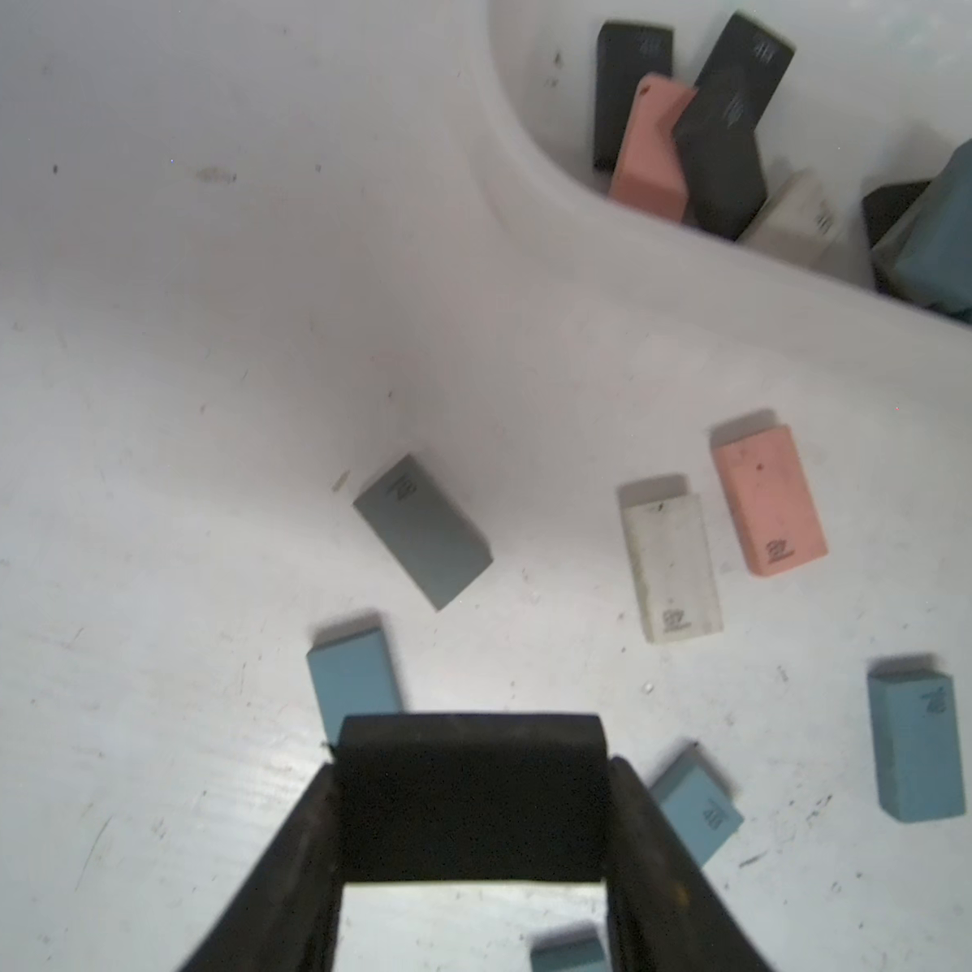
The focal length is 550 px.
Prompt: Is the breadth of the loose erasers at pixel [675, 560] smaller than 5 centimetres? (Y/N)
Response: Y

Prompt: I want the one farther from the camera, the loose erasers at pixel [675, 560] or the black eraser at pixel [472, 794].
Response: The loose erasers

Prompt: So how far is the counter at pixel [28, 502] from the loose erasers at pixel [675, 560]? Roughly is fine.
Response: 0.22 metres

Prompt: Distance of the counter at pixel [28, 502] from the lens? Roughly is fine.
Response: 0.18 metres

